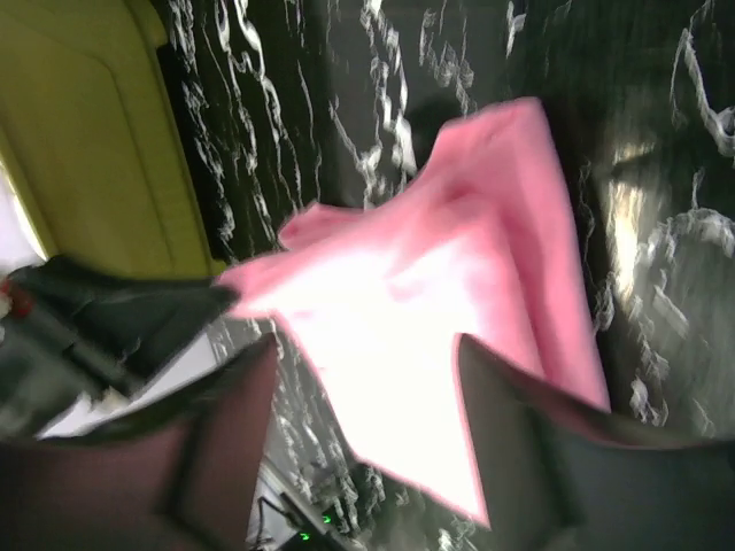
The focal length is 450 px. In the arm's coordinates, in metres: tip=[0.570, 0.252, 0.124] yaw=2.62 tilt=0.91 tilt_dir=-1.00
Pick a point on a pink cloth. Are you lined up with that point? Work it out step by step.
Pink cloth: at (471, 253)
Spot straight below the gripper: (500, 268)
Error right in the image ≈ -0.013 m
Error up in the image ≈ 0.004 m
Image right, in the arm's axes = (cos(yaw), sin(yaw)) = (cos(2.62), sin(2.62)) = (-0.867, 0.498)
Image up, in the arm's axes = (-sin(yaw), cos(yaw)) = (-0.498, -0.867)
Move = error right * image right + error up * image up = -0.013 * (-0.867, 0.498) + 0.004 * (-0.498, -0.867) = (0.009, -0.010) m
Goal = tip + move = (0.570, 0.252) + (0.009, -0.010) = (0.579, 0.242) m
Distance to move = sqrt(0.009^2 + (-0.010)^2) = 0.013 m
Lined up (within 0.02 m)? 0.013 < 0.02, so yes
